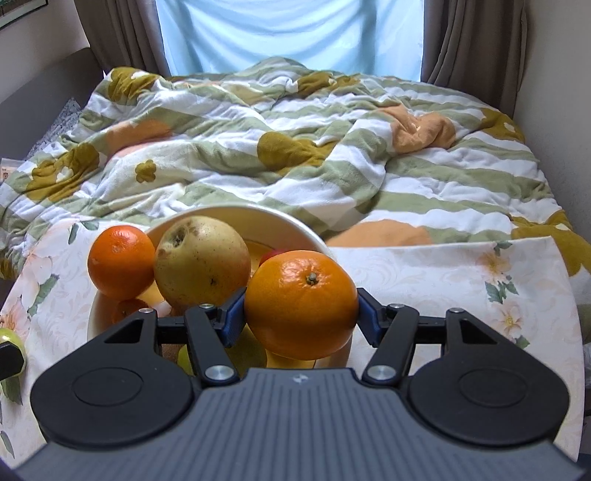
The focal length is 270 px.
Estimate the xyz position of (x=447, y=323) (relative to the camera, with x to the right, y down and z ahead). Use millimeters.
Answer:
(49, 32, 78)

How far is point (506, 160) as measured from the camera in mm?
552

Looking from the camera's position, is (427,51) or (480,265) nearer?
(480,265)

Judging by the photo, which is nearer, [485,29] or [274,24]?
[485,29]

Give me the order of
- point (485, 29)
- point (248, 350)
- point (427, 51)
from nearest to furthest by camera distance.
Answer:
1. point (248, 350)
2. point (485, 29)
3. point (427, 51)

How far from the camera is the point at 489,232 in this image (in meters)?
0.38

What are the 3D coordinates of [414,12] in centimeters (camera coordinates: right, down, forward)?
(52.2, -96.4, 87.2)

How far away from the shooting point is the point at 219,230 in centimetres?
17.6

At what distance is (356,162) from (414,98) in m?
0.50

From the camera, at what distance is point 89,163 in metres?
0.71

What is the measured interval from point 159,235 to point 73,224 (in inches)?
8.15

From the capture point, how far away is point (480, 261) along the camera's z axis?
21.4cm

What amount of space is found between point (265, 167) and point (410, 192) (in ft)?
1.03

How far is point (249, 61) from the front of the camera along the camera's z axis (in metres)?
1.20

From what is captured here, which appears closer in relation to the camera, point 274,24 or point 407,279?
point 407,279

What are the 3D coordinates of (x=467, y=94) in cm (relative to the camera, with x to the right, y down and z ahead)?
(68.4, -53.8, 86.7)

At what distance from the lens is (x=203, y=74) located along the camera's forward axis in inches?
43.02

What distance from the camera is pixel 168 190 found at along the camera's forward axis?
585 mm

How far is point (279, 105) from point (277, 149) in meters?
0.34

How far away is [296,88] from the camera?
0.86 m

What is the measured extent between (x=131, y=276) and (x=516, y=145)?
902mm

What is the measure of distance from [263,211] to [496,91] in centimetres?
125.4

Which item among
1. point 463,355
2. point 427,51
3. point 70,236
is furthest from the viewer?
point 427,51
